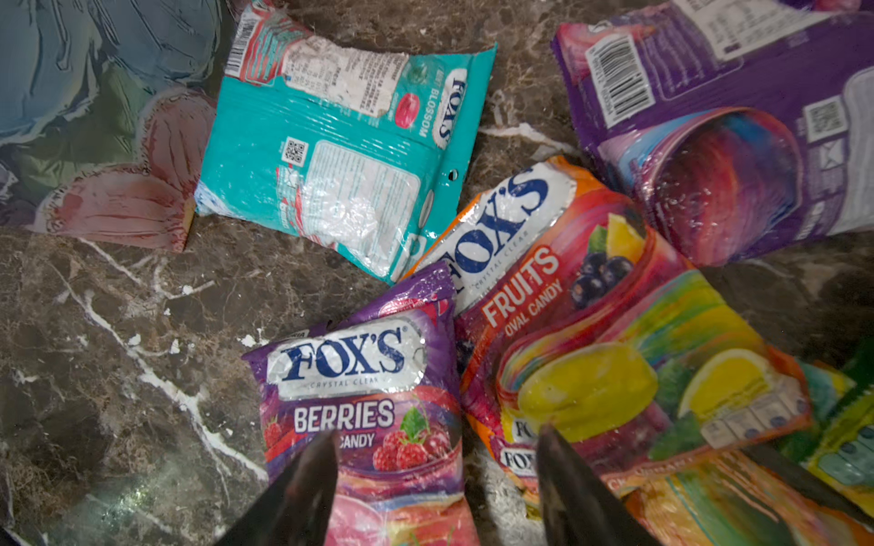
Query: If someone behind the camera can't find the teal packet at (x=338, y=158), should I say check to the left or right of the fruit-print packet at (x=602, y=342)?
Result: left
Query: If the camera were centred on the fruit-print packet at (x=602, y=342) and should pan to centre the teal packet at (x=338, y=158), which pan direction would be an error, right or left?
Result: right
